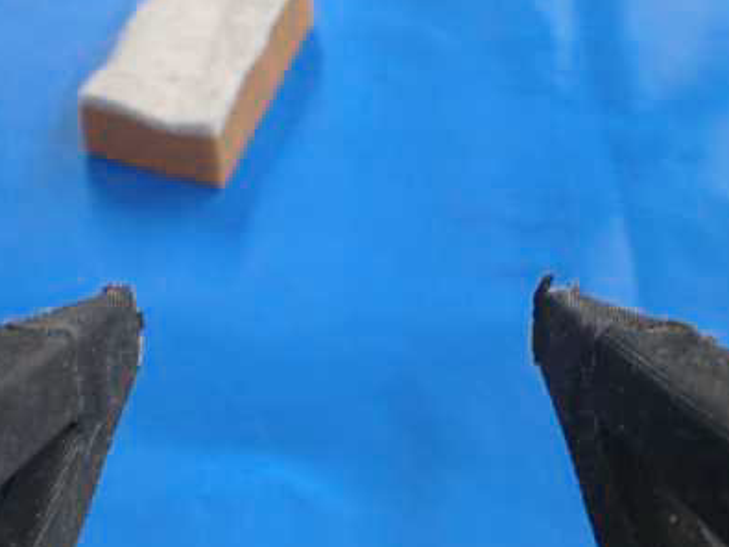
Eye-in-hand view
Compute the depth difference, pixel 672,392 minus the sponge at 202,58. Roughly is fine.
approx. -32 cm
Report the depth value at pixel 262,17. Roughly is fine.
approx. 45 cm
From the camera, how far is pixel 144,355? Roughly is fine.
approx. 39 cm
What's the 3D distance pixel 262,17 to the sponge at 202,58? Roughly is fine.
approx. 3 cm
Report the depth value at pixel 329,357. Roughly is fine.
approx. 39 cm
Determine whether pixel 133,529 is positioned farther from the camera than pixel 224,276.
no
